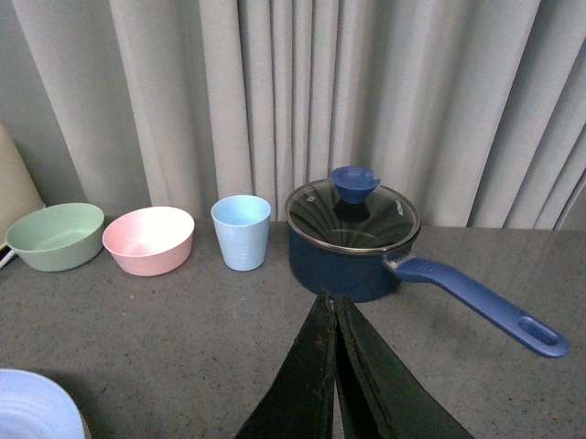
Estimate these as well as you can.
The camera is 31.5 centimetres above the tabletop.
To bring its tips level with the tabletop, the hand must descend 24.4 centimetres.
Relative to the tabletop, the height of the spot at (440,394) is 0.0 centimetres.
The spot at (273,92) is 21.1 centimetres above the tabletop.
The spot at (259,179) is 8.3 centimetres above the tabletop.
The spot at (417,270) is 8.6 centimetres above the tabletop.
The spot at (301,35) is 28.1 centimetres above the tabletop.
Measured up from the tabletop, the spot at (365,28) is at 28.8 centimetres.
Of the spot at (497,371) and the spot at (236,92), the spot at (236,92) is higher.
